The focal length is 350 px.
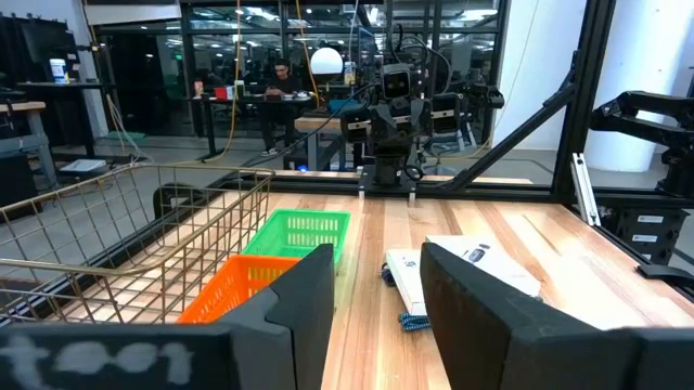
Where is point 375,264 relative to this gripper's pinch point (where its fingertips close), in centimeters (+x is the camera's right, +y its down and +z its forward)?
(2.6, 7.4, 38.2)

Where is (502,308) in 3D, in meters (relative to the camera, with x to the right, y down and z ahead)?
(0.029, 0.021, 0.065)

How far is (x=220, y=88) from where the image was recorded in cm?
411.6

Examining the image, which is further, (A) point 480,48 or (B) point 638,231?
(A) point 480,48

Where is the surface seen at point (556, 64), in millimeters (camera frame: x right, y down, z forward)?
(2285, -1481, 3840)

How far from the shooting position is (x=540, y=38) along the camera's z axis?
3813mm

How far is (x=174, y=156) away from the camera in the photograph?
4233 millimetres

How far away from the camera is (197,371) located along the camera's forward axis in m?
0.04

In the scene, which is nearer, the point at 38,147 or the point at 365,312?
the point at 365,312

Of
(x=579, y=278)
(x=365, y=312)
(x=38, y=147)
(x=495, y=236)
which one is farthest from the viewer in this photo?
(x=38, y=147)

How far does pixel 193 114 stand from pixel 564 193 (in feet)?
15.98

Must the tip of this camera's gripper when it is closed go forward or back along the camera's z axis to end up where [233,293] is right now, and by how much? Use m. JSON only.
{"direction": "forward", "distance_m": 0.255}

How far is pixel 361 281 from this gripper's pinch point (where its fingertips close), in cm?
35.3

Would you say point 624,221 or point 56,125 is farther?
point 56,125

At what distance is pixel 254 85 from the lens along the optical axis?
166.42 inches

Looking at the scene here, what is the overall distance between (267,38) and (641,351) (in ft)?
15.36

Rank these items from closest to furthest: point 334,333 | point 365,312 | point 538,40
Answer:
point 334,333 → point 365,312 → point 538,40

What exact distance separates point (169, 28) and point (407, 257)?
508.5 centimetres

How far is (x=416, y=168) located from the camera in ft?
2.48

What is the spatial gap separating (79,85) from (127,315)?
398.8cm

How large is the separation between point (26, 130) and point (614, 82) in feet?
19.70

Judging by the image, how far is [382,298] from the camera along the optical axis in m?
0.42

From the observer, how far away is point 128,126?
15.595 ft

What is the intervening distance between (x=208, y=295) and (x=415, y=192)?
0.53 metres

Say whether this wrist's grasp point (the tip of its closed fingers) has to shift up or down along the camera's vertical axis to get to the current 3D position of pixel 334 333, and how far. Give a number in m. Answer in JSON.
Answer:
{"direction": "down", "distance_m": 0.118}

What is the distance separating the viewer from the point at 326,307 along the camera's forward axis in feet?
0.28

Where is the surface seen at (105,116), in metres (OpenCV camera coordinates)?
(-3.303, -1.113, 4.711)
